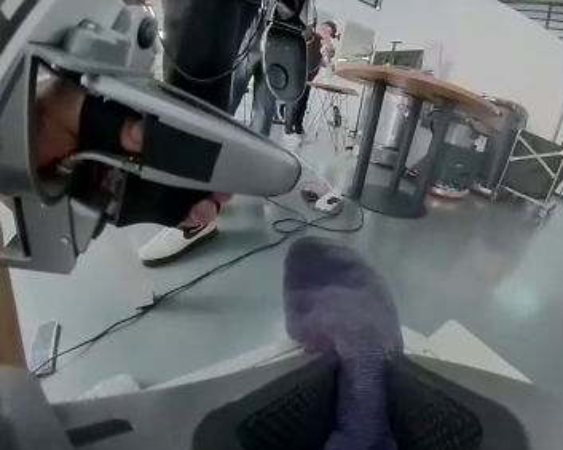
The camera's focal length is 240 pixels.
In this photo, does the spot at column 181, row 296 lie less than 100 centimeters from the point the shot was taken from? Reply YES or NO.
YES.
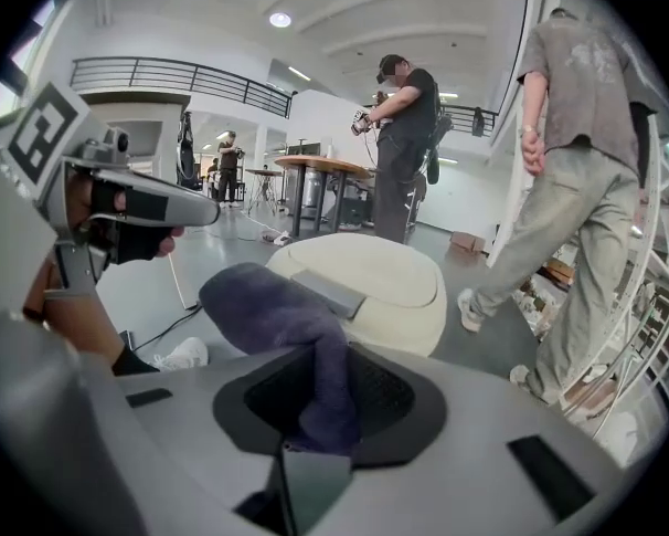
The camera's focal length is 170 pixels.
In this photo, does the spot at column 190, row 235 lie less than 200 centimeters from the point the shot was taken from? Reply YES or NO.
YES.
